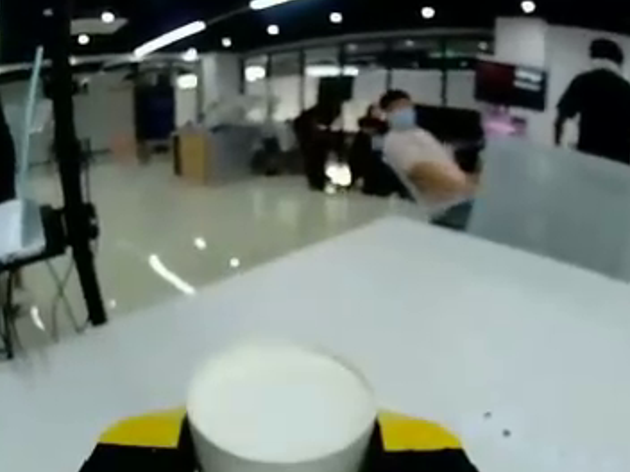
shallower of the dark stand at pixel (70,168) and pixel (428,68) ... the dark stand at pixel (70,168)
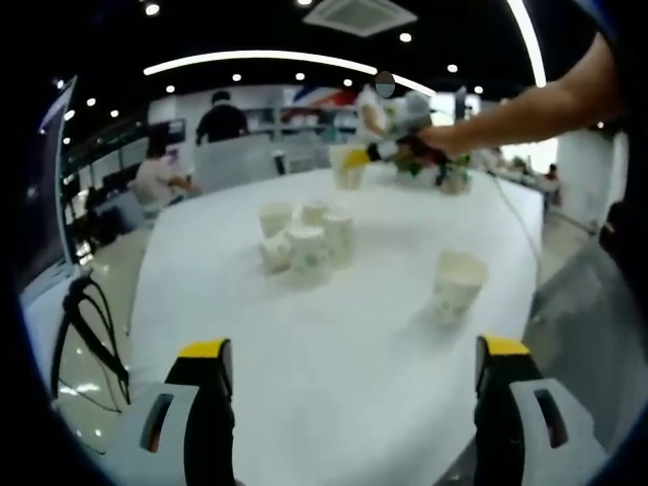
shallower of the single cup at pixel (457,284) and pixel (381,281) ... the single cup at pixel (457,284)
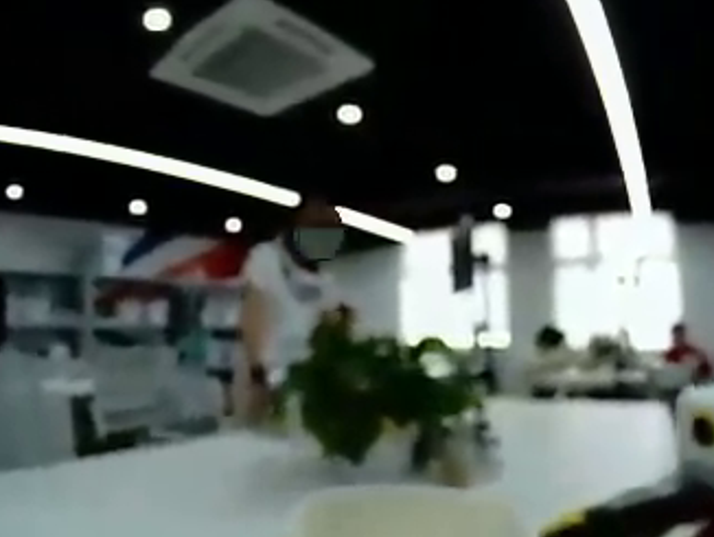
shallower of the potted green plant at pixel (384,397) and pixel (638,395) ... the potted green plant at pixel (384,397)
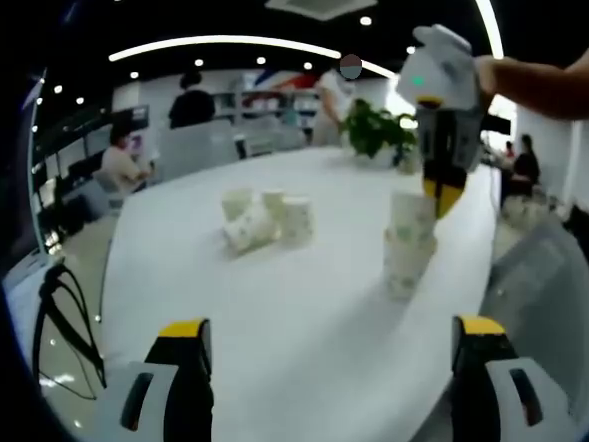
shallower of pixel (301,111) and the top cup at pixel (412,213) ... the top cup at pixel (412,213)
